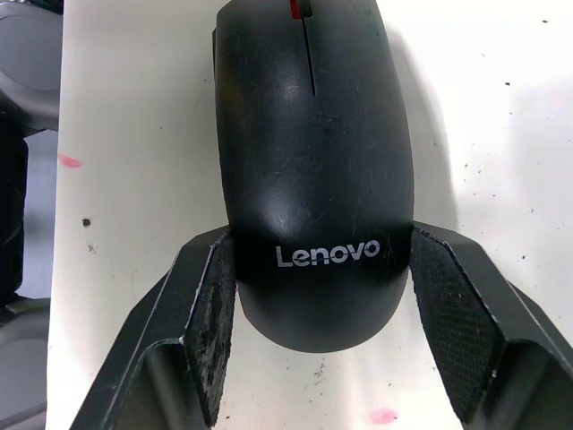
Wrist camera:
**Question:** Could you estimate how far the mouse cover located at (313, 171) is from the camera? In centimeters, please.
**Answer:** 8.6 cm, roughly.

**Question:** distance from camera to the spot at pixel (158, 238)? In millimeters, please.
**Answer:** Approximately 125 mm.

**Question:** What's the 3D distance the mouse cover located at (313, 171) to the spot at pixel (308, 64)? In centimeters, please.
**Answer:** Roughly 3.0 cm in a straight line.

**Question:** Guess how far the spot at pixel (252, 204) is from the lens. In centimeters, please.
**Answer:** About 8.8 cm.

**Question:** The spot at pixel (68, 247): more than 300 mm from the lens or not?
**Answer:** No

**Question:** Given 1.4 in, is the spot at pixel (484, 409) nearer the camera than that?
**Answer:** No

